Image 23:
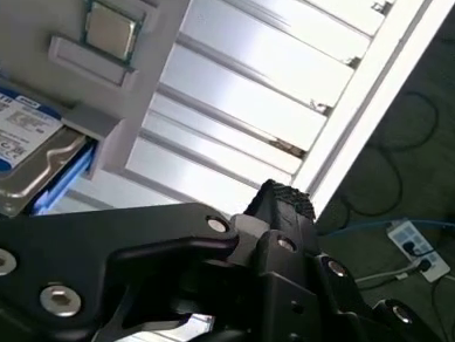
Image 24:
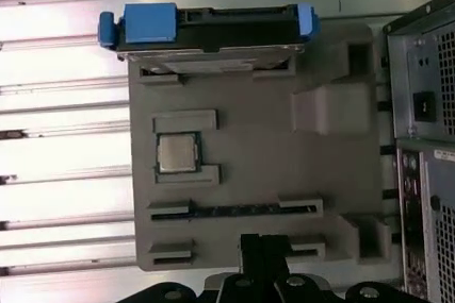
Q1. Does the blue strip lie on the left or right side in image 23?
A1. Left.

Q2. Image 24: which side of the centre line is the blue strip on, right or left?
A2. Left.

